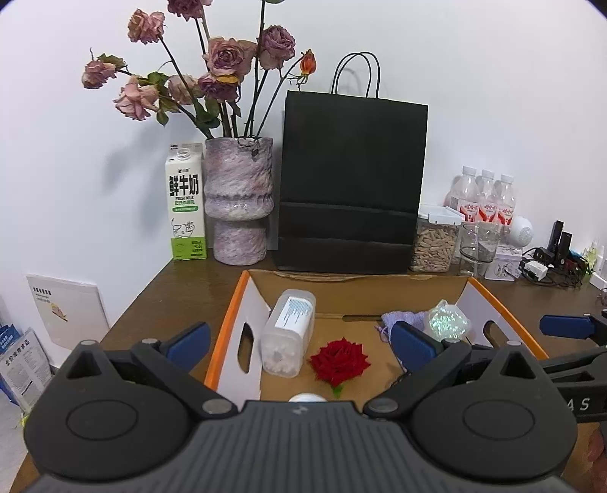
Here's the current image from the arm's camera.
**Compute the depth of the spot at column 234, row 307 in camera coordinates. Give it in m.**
About 0.282 m

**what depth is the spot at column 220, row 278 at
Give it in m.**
About 0.492 m

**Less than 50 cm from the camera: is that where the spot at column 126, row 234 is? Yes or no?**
No

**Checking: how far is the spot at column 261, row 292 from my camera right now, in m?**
About 0.376 m

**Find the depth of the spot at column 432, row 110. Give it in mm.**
About 514 mm

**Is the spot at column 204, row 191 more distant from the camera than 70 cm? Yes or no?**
No

